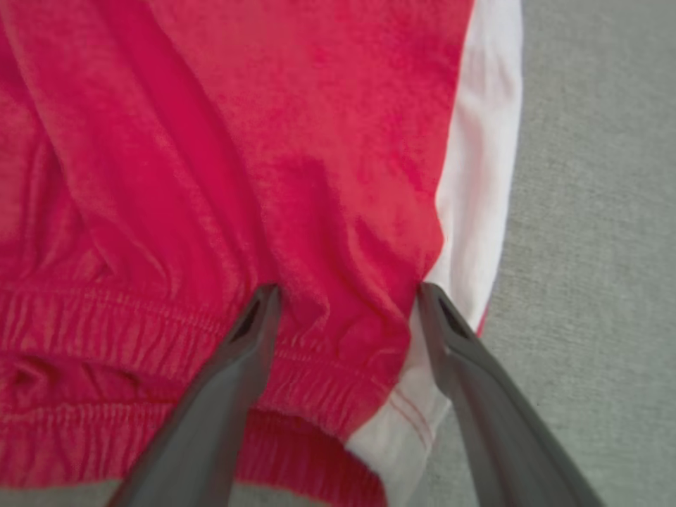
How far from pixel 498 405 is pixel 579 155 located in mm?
115

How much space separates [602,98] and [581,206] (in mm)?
55

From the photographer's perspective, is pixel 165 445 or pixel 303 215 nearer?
pixel 165 445

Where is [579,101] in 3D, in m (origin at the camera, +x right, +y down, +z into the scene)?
(0.100, -0.063, 0.137)

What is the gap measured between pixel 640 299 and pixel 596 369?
0.116 feet

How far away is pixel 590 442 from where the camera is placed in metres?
0.109

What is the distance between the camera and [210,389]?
0.068 m

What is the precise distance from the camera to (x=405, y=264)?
0.105 meters

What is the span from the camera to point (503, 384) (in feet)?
0.219

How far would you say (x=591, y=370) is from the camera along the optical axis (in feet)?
0.371

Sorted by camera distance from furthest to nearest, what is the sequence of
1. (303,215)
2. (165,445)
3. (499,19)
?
(499,19) → (303,215) → (165,445)

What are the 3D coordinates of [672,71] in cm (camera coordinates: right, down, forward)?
(16.6, -9.1, 15.9)

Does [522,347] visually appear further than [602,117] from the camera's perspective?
No

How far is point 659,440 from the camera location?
0.377 feet

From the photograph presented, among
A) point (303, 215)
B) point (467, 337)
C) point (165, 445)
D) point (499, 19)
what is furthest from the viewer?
point (499, 19)

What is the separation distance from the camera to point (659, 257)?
12.9cm

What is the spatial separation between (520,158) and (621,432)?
10.5cm

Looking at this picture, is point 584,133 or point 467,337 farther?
point 584,133

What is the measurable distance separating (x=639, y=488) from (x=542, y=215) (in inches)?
4.16

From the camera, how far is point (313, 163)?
10.5 cm

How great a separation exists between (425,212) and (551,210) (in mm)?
50

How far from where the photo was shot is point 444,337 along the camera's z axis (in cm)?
8.0

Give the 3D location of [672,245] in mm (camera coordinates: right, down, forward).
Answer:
(139, -4, 132)
